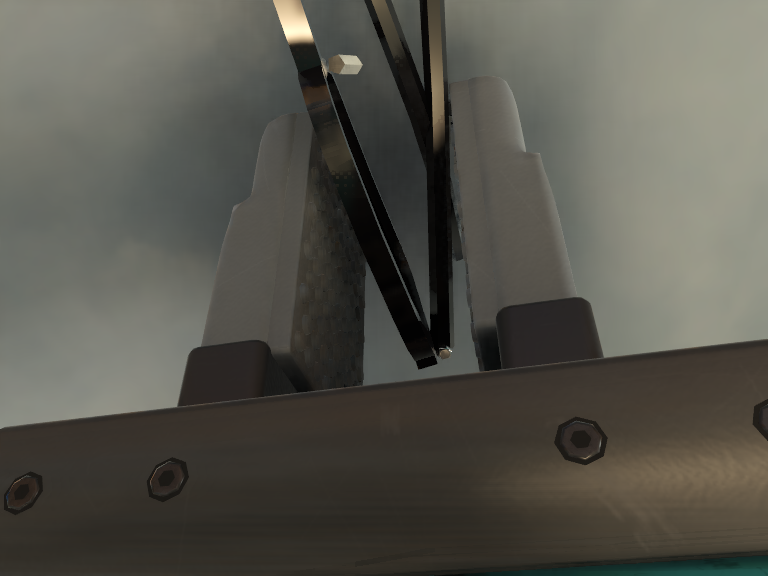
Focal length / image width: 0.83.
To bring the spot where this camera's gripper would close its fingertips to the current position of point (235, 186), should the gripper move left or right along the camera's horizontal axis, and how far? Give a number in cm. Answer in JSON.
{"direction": "left", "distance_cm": 3.8}

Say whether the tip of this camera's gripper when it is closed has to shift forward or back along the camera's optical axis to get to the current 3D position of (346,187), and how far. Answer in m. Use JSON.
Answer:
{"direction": "back", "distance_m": 0.026}

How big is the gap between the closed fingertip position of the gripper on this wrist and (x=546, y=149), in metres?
0.045

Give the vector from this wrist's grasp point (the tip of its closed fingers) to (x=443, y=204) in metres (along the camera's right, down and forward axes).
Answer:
(0.007, 0.008, -0.012)

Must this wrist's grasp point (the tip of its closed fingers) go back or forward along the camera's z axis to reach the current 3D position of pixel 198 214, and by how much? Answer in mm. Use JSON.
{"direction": "forward", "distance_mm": 21}

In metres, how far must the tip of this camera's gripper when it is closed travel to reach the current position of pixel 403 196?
0.026

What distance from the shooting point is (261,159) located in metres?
0.111

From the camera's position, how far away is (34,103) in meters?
0.136

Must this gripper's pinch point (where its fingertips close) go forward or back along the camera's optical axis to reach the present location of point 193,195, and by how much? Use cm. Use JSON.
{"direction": "forward", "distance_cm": 1.9}

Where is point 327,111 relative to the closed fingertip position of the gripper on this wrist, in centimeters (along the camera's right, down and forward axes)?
(-1.2, -0.4, -2.9)

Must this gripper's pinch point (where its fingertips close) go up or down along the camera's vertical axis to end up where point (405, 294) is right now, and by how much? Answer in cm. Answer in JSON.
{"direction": "down", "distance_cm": 2.4}

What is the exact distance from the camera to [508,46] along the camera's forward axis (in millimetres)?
144

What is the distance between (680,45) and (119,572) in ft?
0.501

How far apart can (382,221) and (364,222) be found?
0.043 metres

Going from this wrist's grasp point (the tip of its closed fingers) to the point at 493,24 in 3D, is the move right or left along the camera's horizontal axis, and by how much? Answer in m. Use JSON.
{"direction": "right", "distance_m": 0.021}

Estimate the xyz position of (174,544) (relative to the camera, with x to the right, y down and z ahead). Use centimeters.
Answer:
(-2.1, 2.6, 6.4)

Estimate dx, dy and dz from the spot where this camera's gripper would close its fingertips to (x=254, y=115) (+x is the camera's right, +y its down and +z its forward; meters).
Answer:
(-0.032, -0.015, 0.014)

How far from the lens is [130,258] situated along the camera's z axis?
152 millimetres

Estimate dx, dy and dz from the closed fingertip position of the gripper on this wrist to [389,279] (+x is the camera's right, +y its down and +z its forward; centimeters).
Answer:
(-0.3, 2.2, -1.9)

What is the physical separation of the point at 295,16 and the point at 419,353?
2.44 inches
